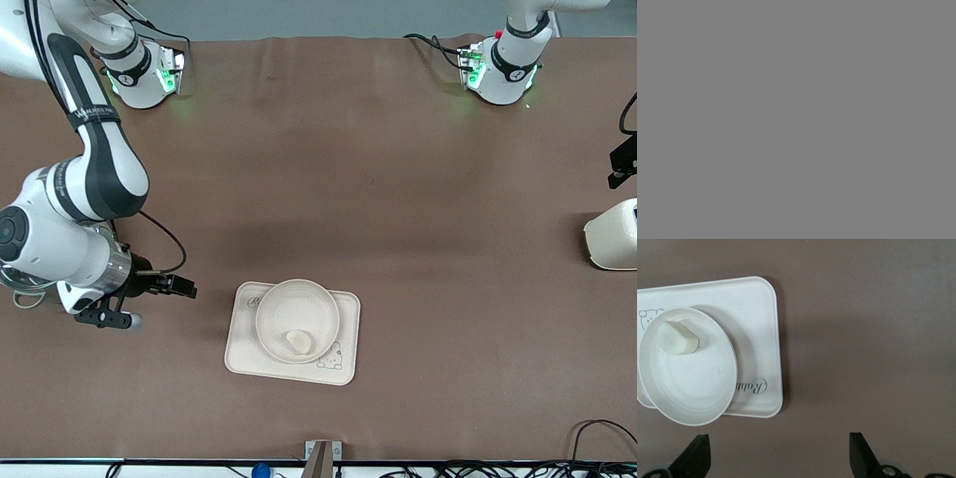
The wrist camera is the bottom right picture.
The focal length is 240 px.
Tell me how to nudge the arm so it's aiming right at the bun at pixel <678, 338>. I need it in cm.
17.0 left; 5.6 up
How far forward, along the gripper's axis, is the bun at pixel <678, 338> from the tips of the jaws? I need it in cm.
21.3
